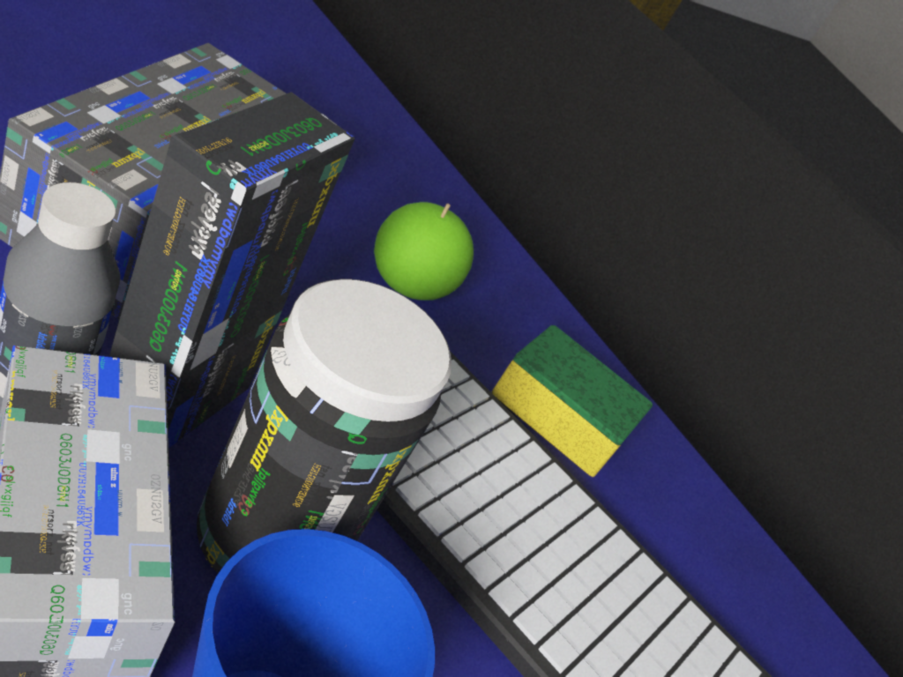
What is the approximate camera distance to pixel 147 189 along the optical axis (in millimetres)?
517

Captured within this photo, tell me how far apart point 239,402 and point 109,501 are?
0.171m

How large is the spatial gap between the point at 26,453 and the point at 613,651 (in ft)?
1.030

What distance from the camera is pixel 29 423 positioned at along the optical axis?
38.9cm

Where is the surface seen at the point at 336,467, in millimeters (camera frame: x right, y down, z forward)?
(-48, 54, 396)

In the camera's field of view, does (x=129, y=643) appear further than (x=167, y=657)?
No

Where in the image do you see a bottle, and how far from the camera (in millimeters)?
[61,278], 421 millimeters

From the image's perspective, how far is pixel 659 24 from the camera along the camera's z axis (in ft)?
10.408

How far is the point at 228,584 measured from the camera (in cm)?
36.9

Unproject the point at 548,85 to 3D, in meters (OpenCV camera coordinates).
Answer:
(0.109, -0.285, 1.072)

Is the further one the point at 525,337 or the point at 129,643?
the point at 525,337

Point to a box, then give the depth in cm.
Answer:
(227, 249), 40.5 cm

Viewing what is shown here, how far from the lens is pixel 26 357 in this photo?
1.351 feet

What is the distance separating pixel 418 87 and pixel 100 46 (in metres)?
0.547

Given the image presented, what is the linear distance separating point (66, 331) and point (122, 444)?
71 millimetres

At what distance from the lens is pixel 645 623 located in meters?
0.535

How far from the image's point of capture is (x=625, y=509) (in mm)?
622

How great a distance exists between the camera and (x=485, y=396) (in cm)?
61.6

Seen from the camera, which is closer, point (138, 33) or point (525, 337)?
point (525, 337)
